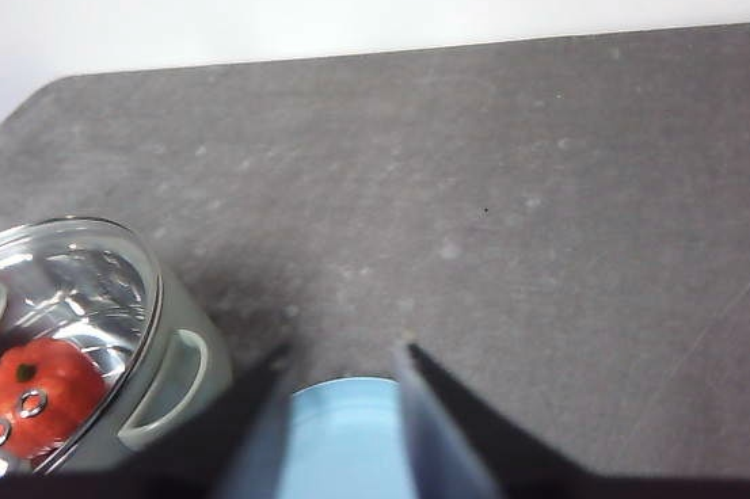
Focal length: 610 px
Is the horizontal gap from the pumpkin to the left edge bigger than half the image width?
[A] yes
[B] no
[B]
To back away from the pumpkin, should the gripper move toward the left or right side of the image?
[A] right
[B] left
[A]
